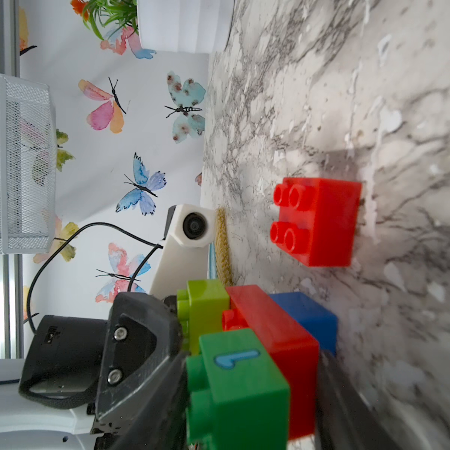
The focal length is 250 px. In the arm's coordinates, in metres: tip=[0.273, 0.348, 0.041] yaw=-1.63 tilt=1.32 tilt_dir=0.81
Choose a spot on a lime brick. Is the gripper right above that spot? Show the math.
Lime brick: at (207, 308)
Spot straight below the gripper: (321, 360)
Offset right in the image: about -0.025 m
Offset up in the image: about 0.018 m
Image right, in the arm's axes = (cos(yaw), sin(yaw)) = (cos(-1.63), sin(-1.63)) = (-0.059, -0.998)
Image up, in the arm's axes = (-sin(yaw), cos(yaw)) = (0.998, -0.059)
Move = offset right * image right + offset up * image up = -0.025 * (-0.059, -0.998) + 0.018 * (0.998, -0.059) = (0.019, 0.024) m
Target = tip + move = (0.273, 0.348) + (0.019, 0.024) = (0.292, 0.372) m
Length of the move = sqrt(0.019^2 + 0.024^2) = 0.031 m
Lined up (within 0.02 m)? 0.031 >= 0.02, so no
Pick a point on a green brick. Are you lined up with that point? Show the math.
Green brick: at (236, 393)
Spot straight below the gripper: (321, 360)
Offset right in the image: about 0.032 m, after correcting for the viewing angle (in raw pixels, the point is left of the landing spot)
Offset up in the image: about 0.004 m
Image right, in the arm's axes = (cos(yaw), sin(yaw)) = (cos(-1.63), sin(-1.63)) = (-0.059, -0.998)
Image up, in the arm's axes = (-sin(yaw), cos(yaw)) = (0.998, -0.059)
Move = offset right * image right + offset up * image up = 0.032 * (-0.059, -0.998) + 0.004 * (0.998, -0.059) = (0.002, -0.032) m
Target = tip + move = (0.273, 0.348) + (0.002, -0.032) = (0.275, 0.316) m
Length of the move = sqrt(0.002^2 + (-0.032)^2) = 0.032 m
Lined up (within 0.02 m)? 0.032 >= 0.02, so no
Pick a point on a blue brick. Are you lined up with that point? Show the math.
Blue brick: at (308, 317)
Spot straight below the gripper: (321, 360)
Offset right in the image: about 0.001 m
Offset up in the image: about 0.016 m
Image right, in the arm's axes = (cos(yaw), sin(yaw)) = (cos(-1.63), sin(-1.63)) = (-0.059, -0.998)
Image up, in the arm's axes = (-sin(yaw), cos(yaw)) = (0.998, -0.059)
Move = offset right * image right + offset up * image up = 0.001 * (-0.059, -0.998) + 0.016 * (0.998, -0.059) = (0.016, -0.002) m
Target = tip + move = (0.273, 0.348) + (0.016, -0.002) = (0.289, 0.346) m
Length of the move = sqrt(0.016^2 + (-0.002)^2) = 0.016 m
Lined up (within 0.02 m)? 0.016 < 0.02, so yes
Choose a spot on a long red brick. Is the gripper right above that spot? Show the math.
Long red brick: at (275, 347)
Spot straight below the gripper: (321, 360)
Offset right in the image: about 0.018 m, after correcting for the viewing angle (in raw pixels, the point is left of the landing spot)
Offset up in the image: about 0.010 m
Image right, in the arm's axes = (cos(yaw), sin(yaw)) = (cos(-1.63), sin(-1.63)) = (-0.059, -0.998)
Image up, in the arm's axes = (-sin(yaw), cos(yaw)) = (0.998, -0.059)
Move = offset right * image right + offset up * image up = 0.018 * (-0.059, -0.998) + 0.010 * (0.998, -0.059) = (0.009, -0.019) m
Target = tip + move = (0.273, 0.348) + (0.009, -0.019) = (0.282, 0.329) m
Length of the move = sqrt(0.009^2 + (-0.019)^2) = 0.021 m
Lined up (within 0.02 m)? 0.021 >= 0.02, so no
